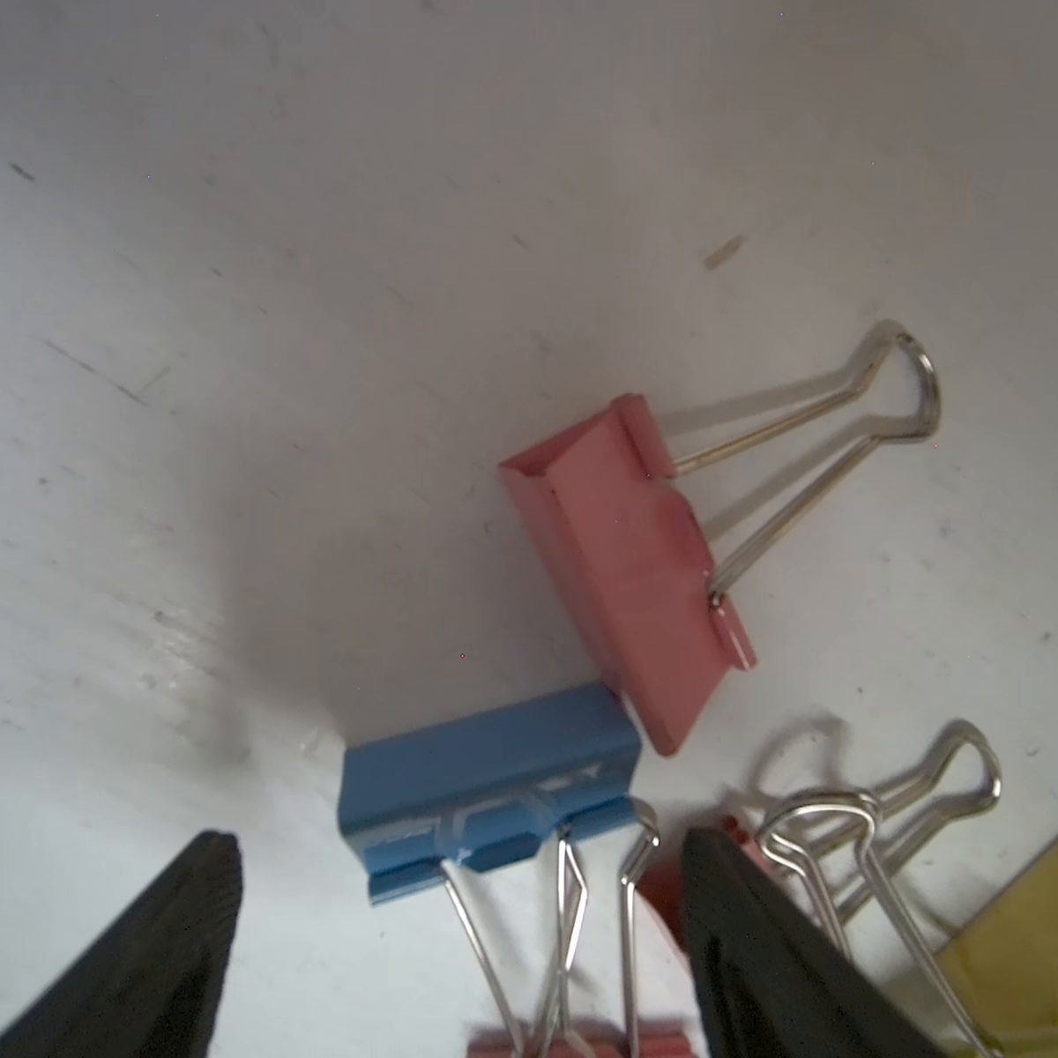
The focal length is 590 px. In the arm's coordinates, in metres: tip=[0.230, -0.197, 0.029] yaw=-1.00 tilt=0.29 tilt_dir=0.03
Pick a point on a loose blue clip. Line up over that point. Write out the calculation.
Loose blue clip: at (487, 787)
Spot straight below the gripper: (457, 823)
Gap right in the image ≈ 0.005 m
Gap up in the image ≈ 0.005 m
Image right, in the arm's axes = (cos(yaw), sin(yaw)) = (cos(-1.00), sin(-1.00)) = (0.540, -0.841)
Image up, in the arm's axes = (-sin(yaw), cos(yaw)) = (0.841, 0.540)
Move = gap right × image right + gap up × image up = 0.005 × (0.540, -0.841) + 0.005 × (0.841, 0.540) = (0.007, -0.002) m
Goal = tip + move = (0.230, -0.197) + (0.007, -0.002) = (0.237, -0.199) m
Length of the move = √(0.007² + (-0.002)²) = 0.007 m
Lined up before moving (within 0.02 m)? 0.007 < 0.02, so yes
